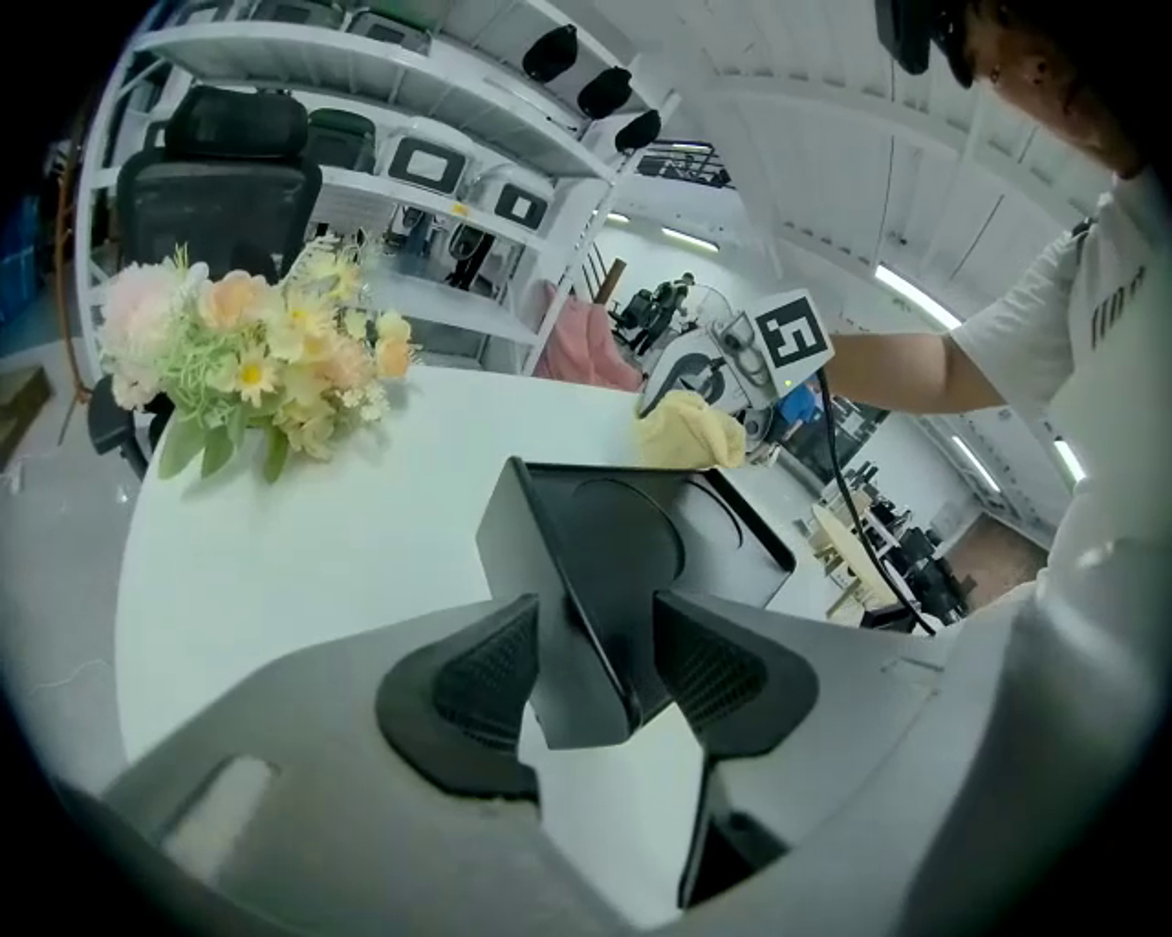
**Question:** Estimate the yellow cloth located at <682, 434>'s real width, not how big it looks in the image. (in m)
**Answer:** 0.07 m

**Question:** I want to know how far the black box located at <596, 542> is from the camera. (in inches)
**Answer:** 5 in

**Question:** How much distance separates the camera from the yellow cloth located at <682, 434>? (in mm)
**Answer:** 258 mm

